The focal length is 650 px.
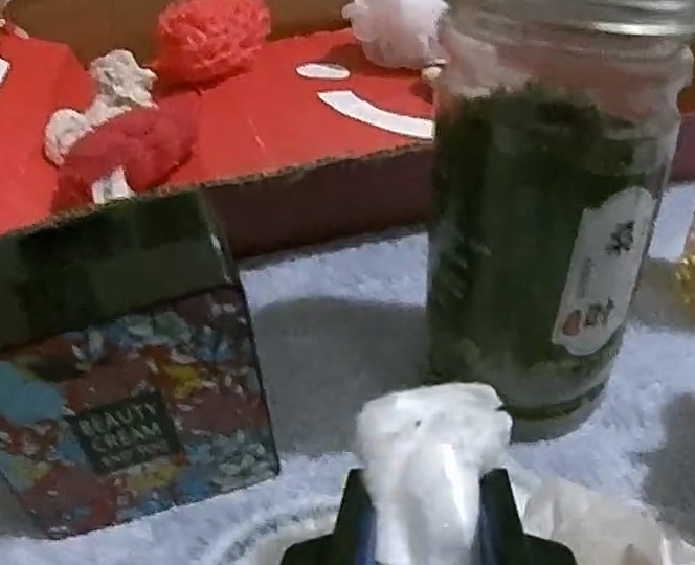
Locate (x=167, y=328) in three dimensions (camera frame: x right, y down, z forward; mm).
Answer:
(-36, 9, 125)

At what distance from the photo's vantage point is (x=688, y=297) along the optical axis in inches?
8.37

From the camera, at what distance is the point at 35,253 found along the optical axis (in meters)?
0.14

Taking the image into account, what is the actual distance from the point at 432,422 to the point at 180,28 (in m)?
0.31

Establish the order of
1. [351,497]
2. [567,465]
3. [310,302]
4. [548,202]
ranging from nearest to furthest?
[351,497], [548,202], [567,465], [310,302]

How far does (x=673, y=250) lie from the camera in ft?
0.78

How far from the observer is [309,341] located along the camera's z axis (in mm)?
202

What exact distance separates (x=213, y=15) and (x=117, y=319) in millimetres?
280

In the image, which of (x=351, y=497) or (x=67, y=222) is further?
(x=67, y=222)

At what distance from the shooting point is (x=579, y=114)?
115mm

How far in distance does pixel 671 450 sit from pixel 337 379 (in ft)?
0.33

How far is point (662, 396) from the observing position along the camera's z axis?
0.18 metres

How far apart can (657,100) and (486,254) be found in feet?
0.17

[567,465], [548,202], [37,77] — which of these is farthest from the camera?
[37,77]

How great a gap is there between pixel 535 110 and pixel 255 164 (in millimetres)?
183

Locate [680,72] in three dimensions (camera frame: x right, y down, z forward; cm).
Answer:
(6.7, -4.4, 11.4)

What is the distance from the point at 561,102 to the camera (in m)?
0.12

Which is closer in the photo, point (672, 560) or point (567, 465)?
point (672, 560)

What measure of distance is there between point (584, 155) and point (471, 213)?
0.099 feet

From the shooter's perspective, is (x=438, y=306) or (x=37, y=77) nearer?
(x=438, y=306)

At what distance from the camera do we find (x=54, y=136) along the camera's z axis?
0.28 meters

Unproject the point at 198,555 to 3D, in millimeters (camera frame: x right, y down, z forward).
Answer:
(-38, 66, 146)

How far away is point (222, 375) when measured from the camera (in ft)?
0.45
